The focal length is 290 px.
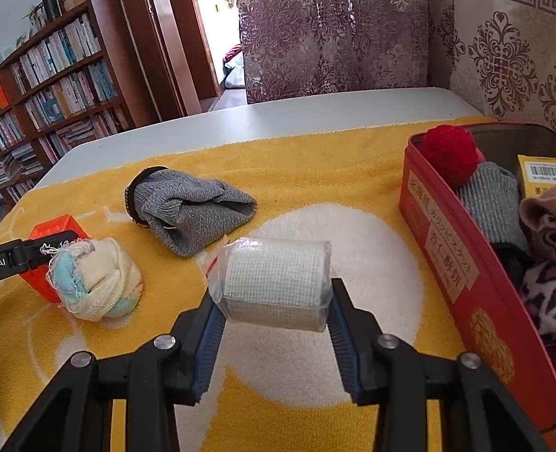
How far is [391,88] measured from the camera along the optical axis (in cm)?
43.0

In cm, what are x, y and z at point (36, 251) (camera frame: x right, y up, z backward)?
(-16.5, -2.0, -14.7)

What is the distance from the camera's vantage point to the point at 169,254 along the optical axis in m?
0.222

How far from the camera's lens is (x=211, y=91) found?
2.349 metres

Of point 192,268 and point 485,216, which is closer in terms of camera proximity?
point 485,216

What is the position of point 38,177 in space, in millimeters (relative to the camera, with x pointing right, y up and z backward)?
(-1607, 303, -1429)

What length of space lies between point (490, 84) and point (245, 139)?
350mm

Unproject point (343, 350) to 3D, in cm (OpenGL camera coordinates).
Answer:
(2.1, -3.9, -8.4)

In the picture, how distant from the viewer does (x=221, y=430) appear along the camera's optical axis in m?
0.122

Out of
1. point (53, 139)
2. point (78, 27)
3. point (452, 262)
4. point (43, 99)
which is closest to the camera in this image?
point (452, 262)

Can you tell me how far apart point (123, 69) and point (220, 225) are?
1.268 metres

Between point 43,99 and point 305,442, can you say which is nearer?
point 305,442

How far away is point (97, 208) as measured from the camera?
29.4cm

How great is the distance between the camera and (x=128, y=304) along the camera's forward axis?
17.5 centimetres

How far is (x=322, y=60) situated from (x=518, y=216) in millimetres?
498

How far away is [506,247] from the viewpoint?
0.378 ft

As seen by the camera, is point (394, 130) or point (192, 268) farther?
point (394, 130)

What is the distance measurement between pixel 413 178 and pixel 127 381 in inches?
7.51

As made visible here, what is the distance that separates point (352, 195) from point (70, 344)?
25.8 cm

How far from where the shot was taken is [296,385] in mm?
137

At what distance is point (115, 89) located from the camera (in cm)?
110.7

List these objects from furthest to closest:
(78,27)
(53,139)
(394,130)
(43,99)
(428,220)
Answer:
(53,139)
(43,99)
(78,27)
(394,130)
(428,220)

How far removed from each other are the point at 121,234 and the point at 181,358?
0.711 feet
